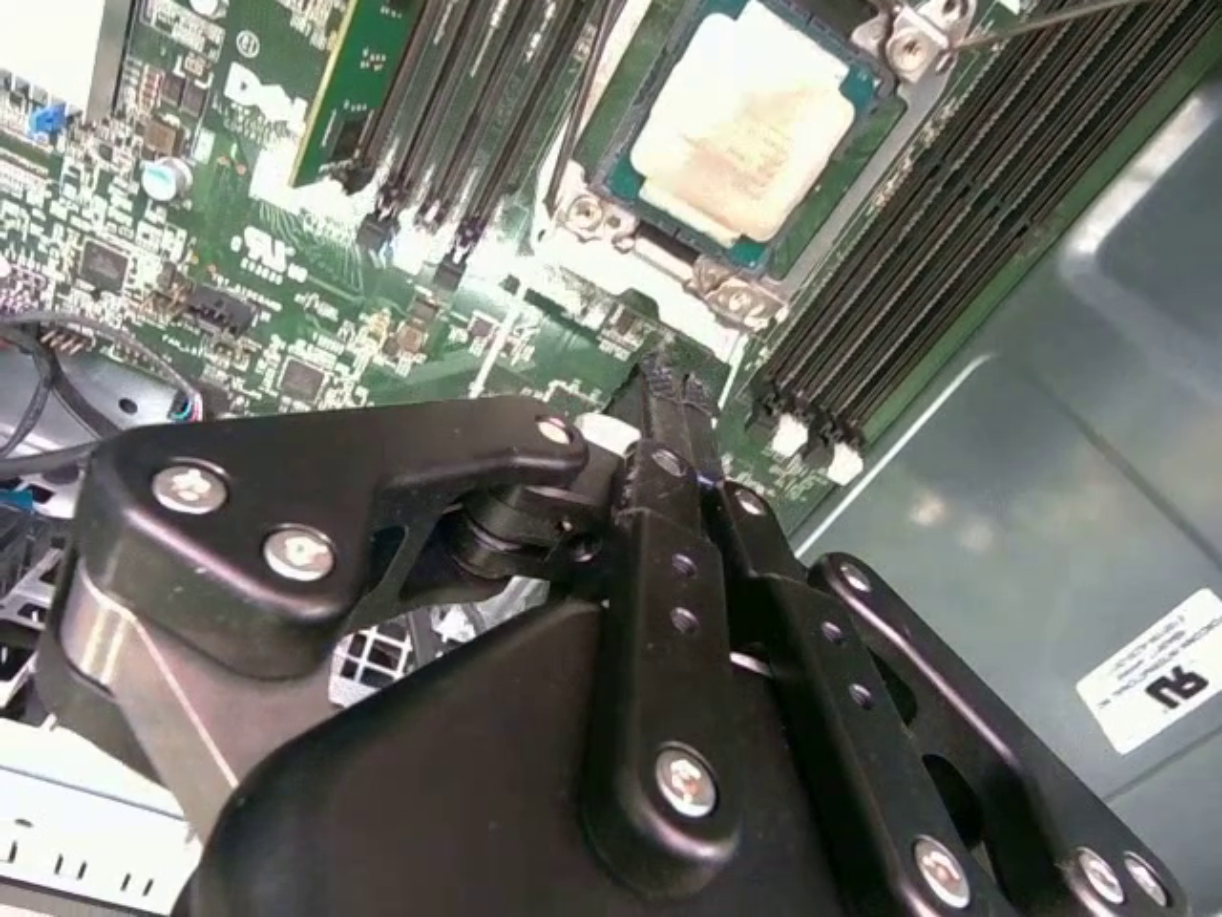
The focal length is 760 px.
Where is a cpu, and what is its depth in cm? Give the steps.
Pixel: (755, 115)
Endpoints: (666, 79), (818, 178)
Size in pixels = sqrt((818 - 666)^2 + (178 - 79)^2) = 181 px
Actual size: about 4.4 cm
Distance = focal length * actual size / size in pixels = 760 * 4.4 / 181 = 18.5 cm
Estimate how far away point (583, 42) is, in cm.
17.4
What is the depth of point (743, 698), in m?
0.086
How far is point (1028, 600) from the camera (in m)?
0.166
